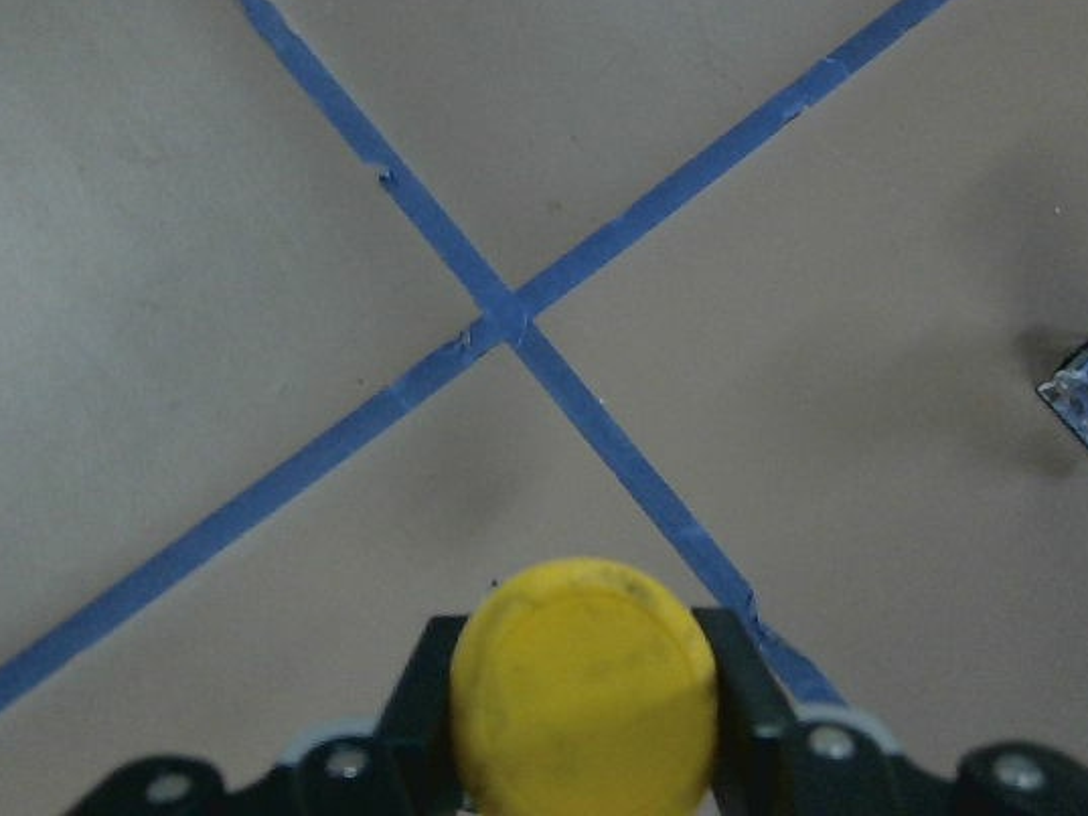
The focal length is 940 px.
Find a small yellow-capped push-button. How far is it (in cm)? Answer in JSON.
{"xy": [586, 693], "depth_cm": 12.8}
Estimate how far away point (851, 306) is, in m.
0.280
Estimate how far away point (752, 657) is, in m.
0.139
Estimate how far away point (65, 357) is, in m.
0.272
